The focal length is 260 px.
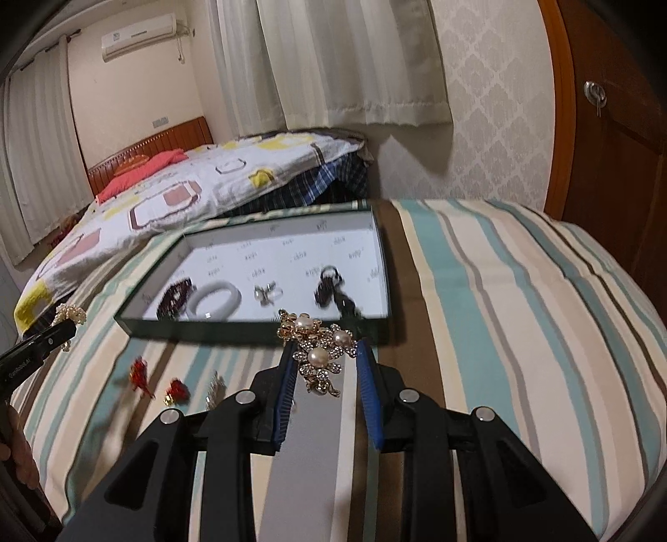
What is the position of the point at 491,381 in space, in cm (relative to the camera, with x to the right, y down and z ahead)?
(13.2, 7.6, 16.0)

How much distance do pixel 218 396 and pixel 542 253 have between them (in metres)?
0.432

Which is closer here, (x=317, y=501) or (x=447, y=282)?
(x=317, y=501)

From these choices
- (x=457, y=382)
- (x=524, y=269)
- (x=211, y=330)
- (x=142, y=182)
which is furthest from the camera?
(x=142, y=182)

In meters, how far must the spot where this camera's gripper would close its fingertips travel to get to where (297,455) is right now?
0.086

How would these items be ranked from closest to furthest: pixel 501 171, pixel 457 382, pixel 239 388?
pixel 457 382, pixel 239 388, pixel 501 171

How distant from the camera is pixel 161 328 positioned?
0.770 feet

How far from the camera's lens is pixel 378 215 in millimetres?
388

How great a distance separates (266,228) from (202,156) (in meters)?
1.423

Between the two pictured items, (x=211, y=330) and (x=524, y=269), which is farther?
(x=524, y=269)

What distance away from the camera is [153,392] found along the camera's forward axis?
0.642 ft

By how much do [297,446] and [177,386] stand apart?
0.391ft

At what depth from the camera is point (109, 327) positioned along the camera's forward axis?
283mm

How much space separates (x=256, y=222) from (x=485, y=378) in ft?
1.189

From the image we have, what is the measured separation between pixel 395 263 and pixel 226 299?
20.5 cm

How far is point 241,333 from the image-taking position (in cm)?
21.9

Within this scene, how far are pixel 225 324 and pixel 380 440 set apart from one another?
7.19 inches

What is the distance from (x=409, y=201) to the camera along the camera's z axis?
1.557 ft

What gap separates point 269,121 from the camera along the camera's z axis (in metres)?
1.159

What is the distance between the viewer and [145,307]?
0.987ft

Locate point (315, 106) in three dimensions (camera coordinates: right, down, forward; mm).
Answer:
(-38, -742, 871)

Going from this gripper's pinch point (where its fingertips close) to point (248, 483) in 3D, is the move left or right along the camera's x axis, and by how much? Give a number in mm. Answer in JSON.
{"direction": "left", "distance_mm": 19}

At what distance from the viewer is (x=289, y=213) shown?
1.631 feet

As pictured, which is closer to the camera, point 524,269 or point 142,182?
point 524,269

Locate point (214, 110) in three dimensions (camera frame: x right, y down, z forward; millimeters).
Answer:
(-1101, -1734, 1915)

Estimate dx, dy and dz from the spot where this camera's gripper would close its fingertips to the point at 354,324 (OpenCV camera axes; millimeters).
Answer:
(21, -6, 66)

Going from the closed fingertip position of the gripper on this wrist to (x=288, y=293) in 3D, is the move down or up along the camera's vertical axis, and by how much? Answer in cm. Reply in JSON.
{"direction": "up", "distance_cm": 2.7}
